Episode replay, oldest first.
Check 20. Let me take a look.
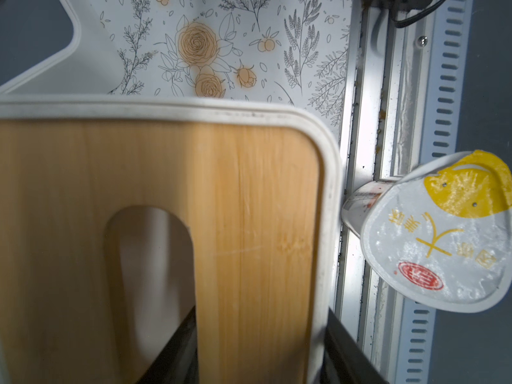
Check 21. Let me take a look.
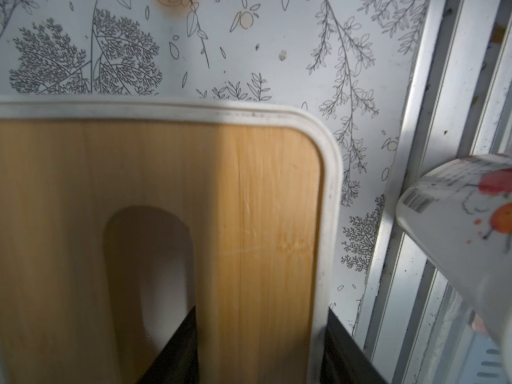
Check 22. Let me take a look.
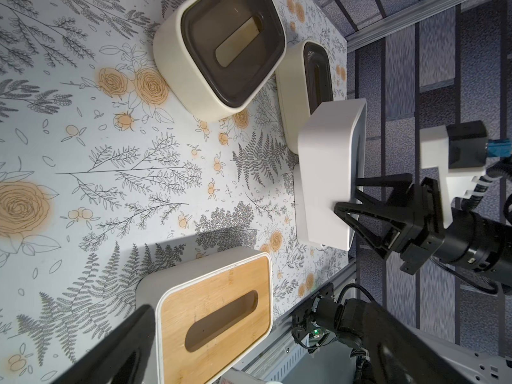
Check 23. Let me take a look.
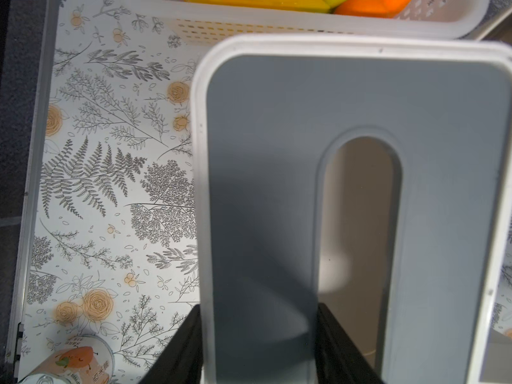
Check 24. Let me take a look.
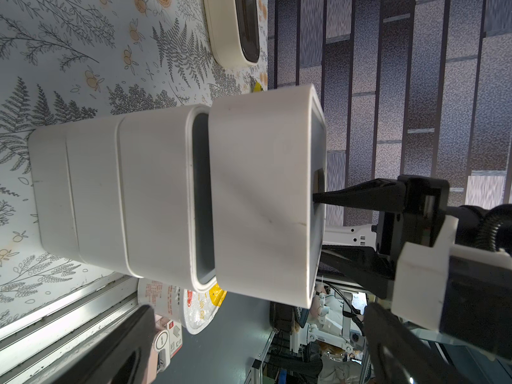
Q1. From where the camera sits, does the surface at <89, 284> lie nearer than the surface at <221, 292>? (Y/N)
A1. Y

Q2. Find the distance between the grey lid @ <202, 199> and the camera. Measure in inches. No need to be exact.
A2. about 5 inches

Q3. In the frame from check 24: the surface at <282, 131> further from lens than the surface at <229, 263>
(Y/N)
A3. N

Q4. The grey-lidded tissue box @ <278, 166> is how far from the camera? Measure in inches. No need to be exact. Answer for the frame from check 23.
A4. about 3 inches

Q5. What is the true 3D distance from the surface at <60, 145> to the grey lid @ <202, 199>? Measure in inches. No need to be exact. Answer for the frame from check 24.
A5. about 5 inches

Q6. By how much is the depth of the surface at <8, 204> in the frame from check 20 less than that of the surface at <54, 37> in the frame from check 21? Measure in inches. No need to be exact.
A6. 2 inches

